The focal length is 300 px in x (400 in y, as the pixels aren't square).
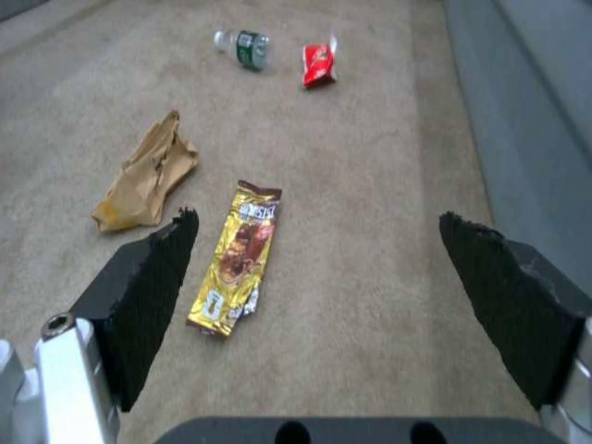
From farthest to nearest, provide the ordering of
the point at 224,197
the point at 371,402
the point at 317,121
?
the point at 317,121, the point at 224,197, the point at 371,402

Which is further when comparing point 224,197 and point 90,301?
point 224,197

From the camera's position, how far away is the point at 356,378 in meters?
0.349

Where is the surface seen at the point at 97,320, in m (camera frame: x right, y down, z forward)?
(-0.044, 0.016, 0.065)

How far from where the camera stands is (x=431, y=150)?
626 millimetres

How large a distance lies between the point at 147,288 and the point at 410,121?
2.291ft

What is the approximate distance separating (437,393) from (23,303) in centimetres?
51.0

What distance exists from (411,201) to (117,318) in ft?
1.720

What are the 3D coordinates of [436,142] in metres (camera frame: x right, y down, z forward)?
(0.300, -0.130, 0.642)

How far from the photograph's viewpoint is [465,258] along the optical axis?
10.8 cm

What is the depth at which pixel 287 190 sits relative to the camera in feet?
1.721

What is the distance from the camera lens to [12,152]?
1.732 ft

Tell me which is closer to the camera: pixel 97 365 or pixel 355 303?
pixel 97 365

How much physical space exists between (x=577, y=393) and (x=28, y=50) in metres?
1.057

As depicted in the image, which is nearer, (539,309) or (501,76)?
(539,309)

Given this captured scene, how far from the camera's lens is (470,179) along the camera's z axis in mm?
577

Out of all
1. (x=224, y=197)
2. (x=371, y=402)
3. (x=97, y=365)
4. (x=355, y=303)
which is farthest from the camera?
(x=224, y=197)

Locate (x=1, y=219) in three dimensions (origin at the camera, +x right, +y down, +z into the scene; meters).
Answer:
(-0.437, -0.005, 0.443)

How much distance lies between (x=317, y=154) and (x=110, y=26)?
28.56 inches

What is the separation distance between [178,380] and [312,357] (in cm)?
15.4

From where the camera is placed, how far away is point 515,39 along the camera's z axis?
1.657ft

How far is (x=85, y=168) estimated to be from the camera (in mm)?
520

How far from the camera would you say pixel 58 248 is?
1.386ft
